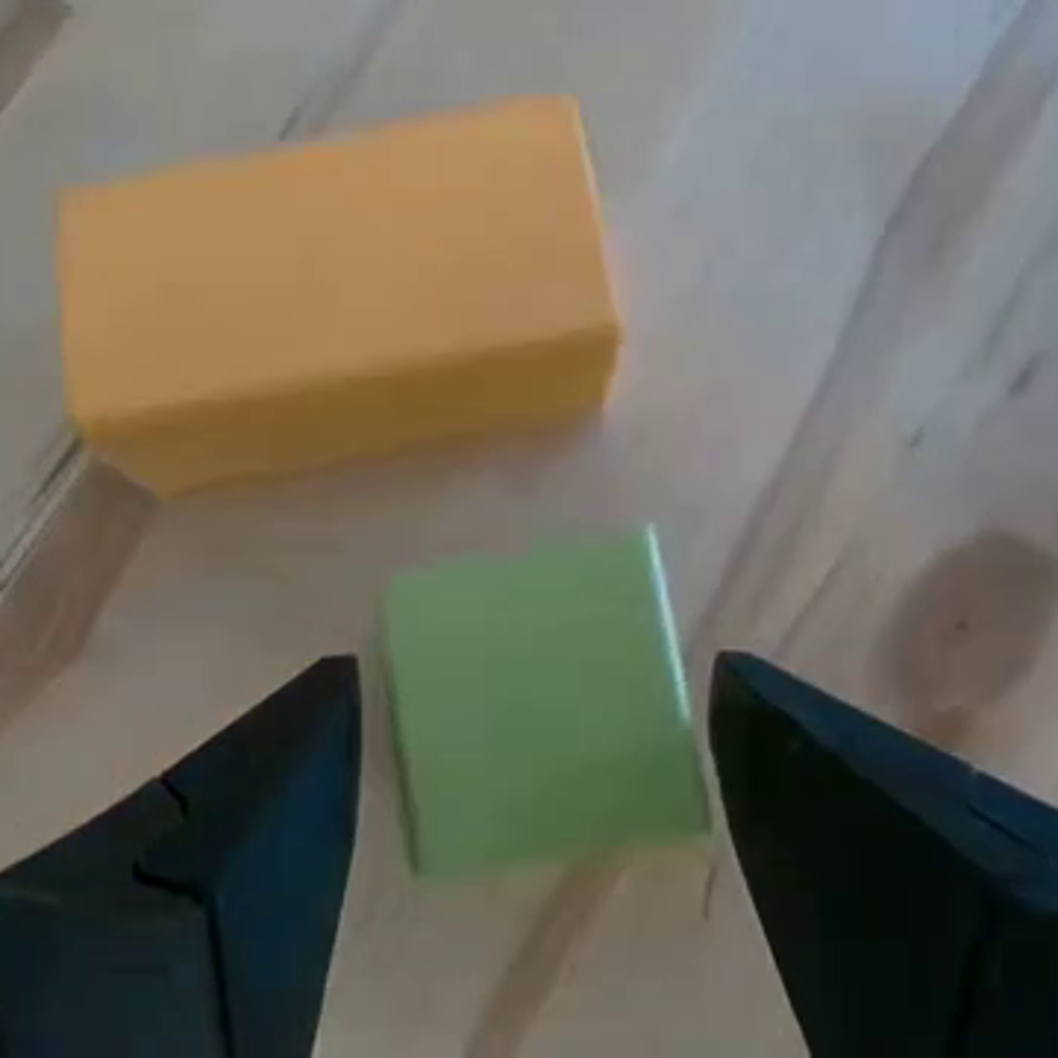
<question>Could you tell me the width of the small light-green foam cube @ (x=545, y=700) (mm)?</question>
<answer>30</answer>
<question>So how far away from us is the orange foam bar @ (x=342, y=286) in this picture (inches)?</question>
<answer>4.1</answer>
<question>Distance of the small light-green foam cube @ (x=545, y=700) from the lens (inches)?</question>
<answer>3.7</answer>
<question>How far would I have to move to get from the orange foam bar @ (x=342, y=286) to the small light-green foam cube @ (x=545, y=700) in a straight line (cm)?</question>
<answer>4.9</answer>
